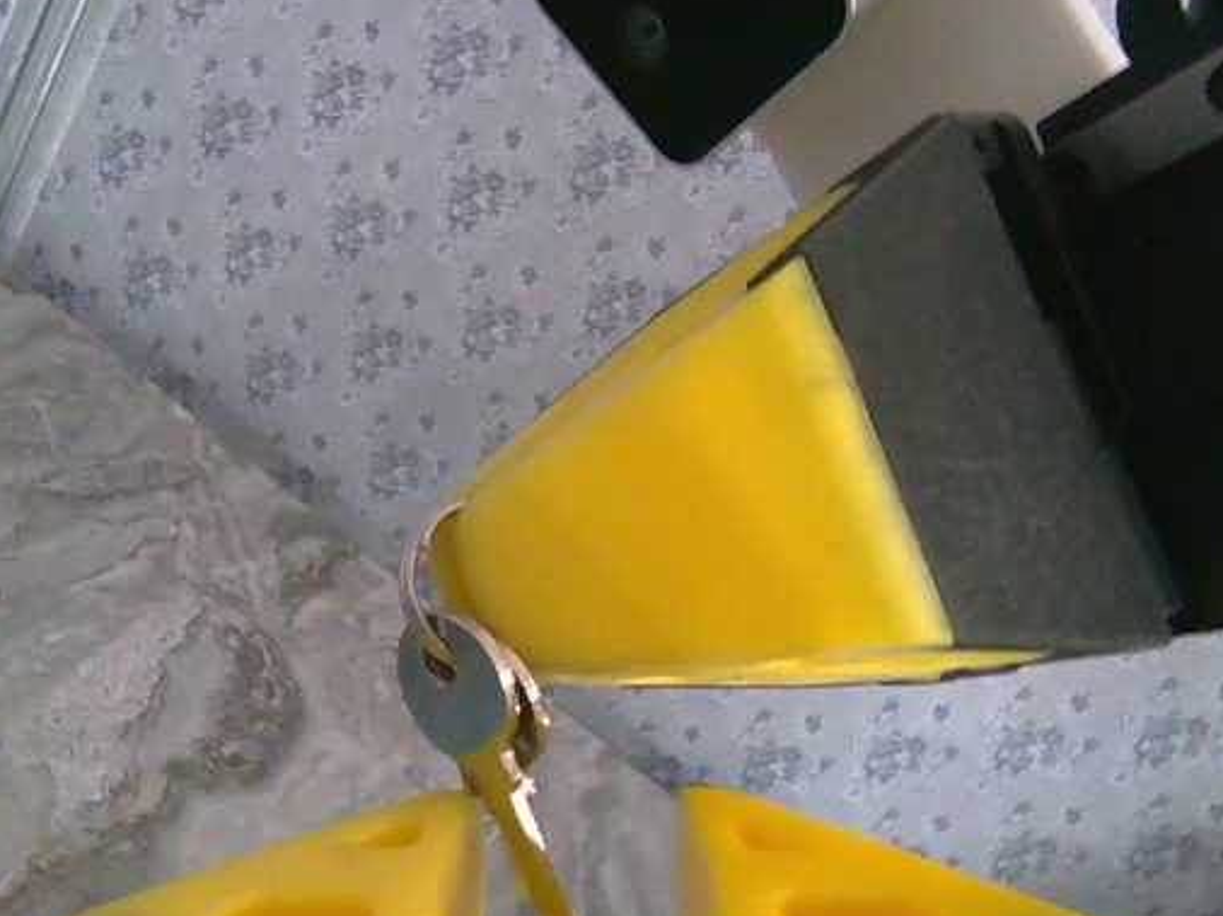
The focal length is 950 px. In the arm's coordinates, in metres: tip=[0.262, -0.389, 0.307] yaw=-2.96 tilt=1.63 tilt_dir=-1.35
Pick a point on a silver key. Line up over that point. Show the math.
Silver key: pixel (438, 687)
Going straight down, the gripper lands at: (568, 835)
Error right in the picture ≈ -0.019 m
Error up in the picture ≈ 0.002 m
Picture right, in the arm's axes = (cos(yaw), sin(yaw)) = (cos(-2.96), sin(-2.96)) = (-0.984, -0.181)
Picture up, in the arm's axes = (-sin(yaw), cos(yaw)) = (0.181, -0.984)
Move = error right × picture right + error up × picture up = -0.019 × (-0.984, -0.181) + 0.002 × (0.181, -0.984) = (0.019, 0.001) m
New position = tip + move = (0.262, -0.389) + (0.019, 0.001) = (0.281, -0.388) m
Distance to move = √(0.019² + 0.001²) = 0.019 m
Already lined up (within 0.02 m)? 0.019 < 0.02, so yes
